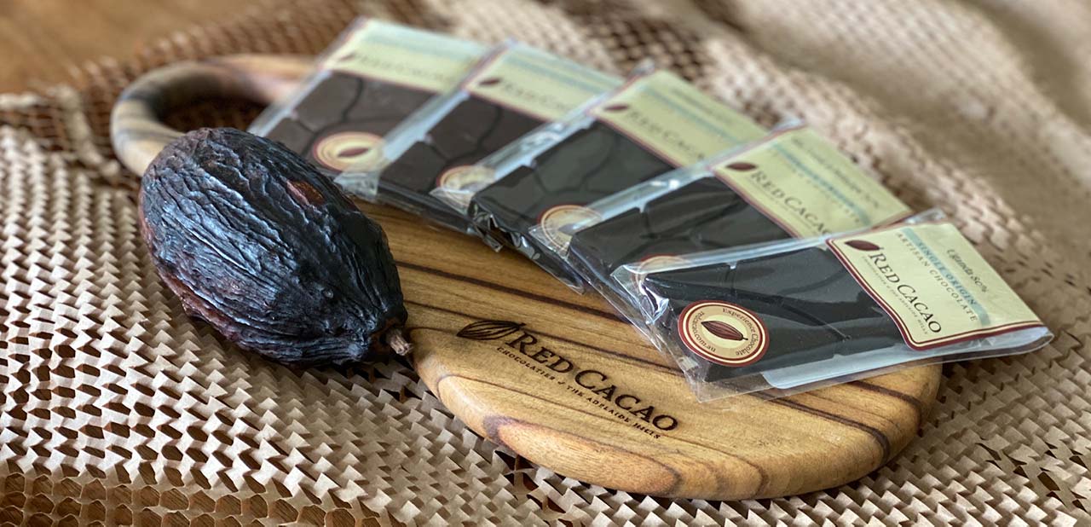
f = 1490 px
The actual distance between the clear plastic wrapper at (827, 308) and the brown wooden surface at (591, 344) is close to 3.8 in.
The camera is separated from the clear plastic wrapper at (827, 308) by 23.6 in.
Pixel (705, 118) and the engraved logo on board at (573, 377) differ in depth, and the closer of them is the engraved logo on board at (573, 377).
The depth at the brown wooden surface at (591, 344) is 23.6 in.
Along the camera's viewing axis, the cream colored label at (932, 285) is 24.4 in out.
For pixel (50, 293) versus pixel (996, 78), the deeper object is pixel (996, 78).
The depth of the dried cacao pod at (271, 250) is 21.8 in.
